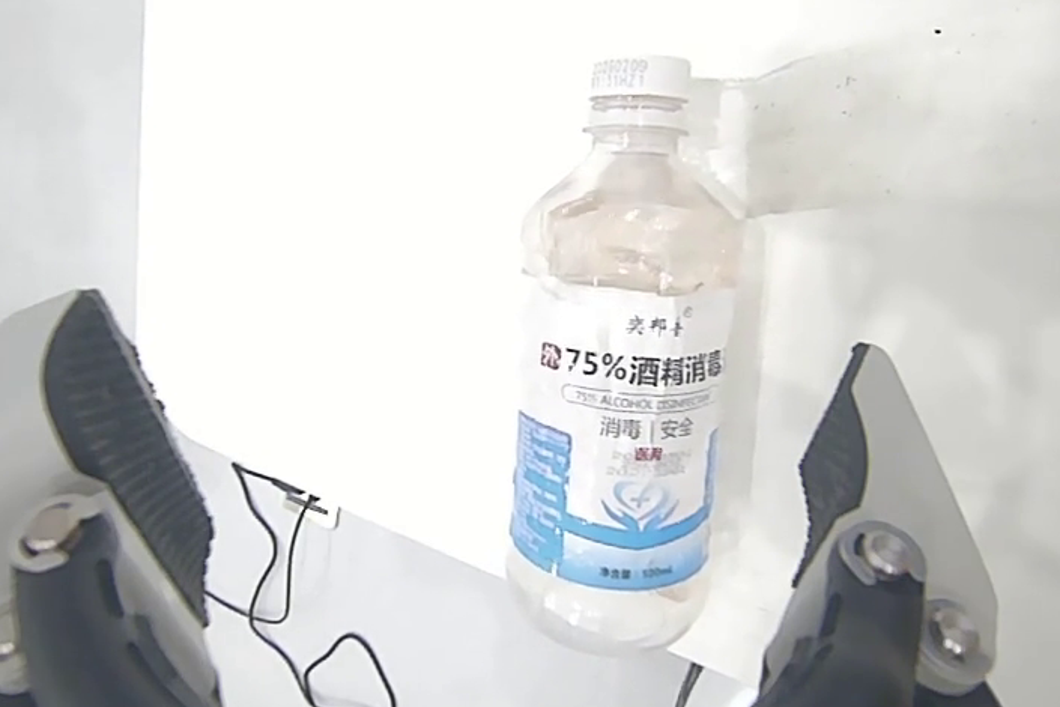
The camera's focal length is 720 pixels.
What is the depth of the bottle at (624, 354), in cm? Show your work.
Physical span ≈ 17.3 cm
Edges: (610, 651), (640, 57)
Span in the image = √((640 - 610)² + (651 - 57)²) = 595 px
Depth = focal length × physical span / span in the image = 720 × 17.3 / 595 = 20.9 cm
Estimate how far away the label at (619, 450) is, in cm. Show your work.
Physical span ≈ 8.8 cm
Edges: (611, 587), (629, 291)
Span in the image = √((629 - 611)² + (587 - 291)²) = 297 px
Depth = focal length × physical span / span in the image = 720 × 8.8 / 297 = 21.3 cm
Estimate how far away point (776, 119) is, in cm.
22.7
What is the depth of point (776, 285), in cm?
23.7
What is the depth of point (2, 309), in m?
1.394
